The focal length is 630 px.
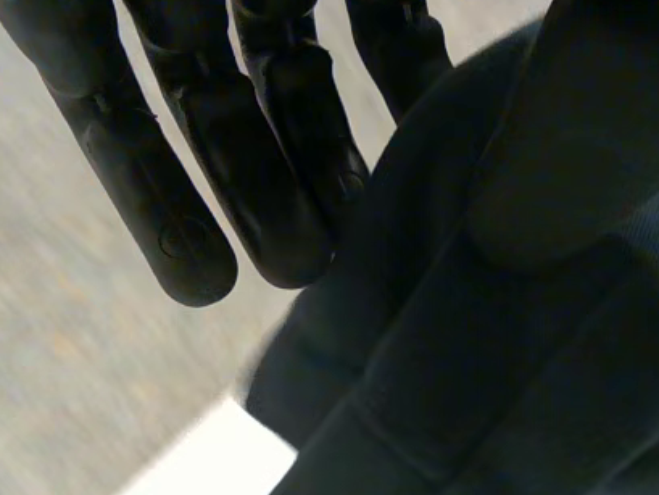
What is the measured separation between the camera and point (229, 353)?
67.5cm

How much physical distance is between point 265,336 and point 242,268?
0.078 metres

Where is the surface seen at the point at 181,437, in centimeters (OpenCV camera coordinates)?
(-15.4, 19.9, 65.6)

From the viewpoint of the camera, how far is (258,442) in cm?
52.4

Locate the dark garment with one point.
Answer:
(590, 387)

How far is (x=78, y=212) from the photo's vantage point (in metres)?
0.621

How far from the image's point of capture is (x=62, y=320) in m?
0.617

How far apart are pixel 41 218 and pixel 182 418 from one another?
24.1cm

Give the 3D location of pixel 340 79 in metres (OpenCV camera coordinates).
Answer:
(0.013, -0.184, 0.713)

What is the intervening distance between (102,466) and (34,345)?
0.138m

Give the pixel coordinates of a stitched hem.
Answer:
(397, 466)

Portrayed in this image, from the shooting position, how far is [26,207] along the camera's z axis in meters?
0.605

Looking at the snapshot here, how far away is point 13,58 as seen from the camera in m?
0.600

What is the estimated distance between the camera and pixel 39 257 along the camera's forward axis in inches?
23.99

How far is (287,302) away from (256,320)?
0.127 ft

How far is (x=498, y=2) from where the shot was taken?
0.787m
